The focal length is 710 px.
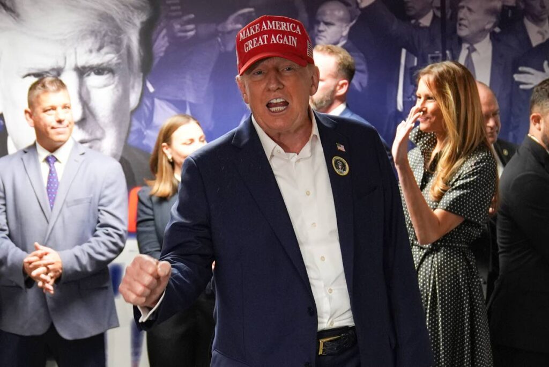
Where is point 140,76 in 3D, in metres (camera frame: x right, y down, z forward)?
(-0.89, -0.71, 4.69)

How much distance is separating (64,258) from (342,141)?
215cm

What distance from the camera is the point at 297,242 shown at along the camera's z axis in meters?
2.12

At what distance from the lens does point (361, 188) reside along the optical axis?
2.22m

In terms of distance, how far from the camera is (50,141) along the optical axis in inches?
164

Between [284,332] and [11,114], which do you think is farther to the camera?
[11,114]

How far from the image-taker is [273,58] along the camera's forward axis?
90.6 inches

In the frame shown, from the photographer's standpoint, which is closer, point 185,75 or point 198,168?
point 198,168

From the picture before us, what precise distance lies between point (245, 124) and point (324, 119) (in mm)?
270

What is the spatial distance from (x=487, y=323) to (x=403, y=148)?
3.01 ft

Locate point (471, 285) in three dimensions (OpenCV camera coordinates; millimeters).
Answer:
(916, 472, 3285)

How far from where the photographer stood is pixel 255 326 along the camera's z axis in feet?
6.91

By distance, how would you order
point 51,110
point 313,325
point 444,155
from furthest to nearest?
point 51,110 → point 444,155 → point 313,325

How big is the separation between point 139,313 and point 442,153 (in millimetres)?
1880

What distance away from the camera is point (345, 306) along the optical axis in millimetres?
2145

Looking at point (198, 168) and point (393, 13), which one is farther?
point (393, 13)

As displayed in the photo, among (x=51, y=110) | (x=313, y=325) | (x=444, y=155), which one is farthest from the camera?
(x=51, y=110)

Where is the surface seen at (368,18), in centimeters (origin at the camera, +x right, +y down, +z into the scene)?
(64, -113, 483)

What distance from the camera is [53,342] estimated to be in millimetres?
3986

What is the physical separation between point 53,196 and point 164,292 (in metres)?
2.33

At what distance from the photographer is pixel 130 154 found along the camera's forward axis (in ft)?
15.4

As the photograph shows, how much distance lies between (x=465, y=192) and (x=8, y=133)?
2.95 metres

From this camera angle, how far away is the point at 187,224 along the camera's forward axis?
2131mm
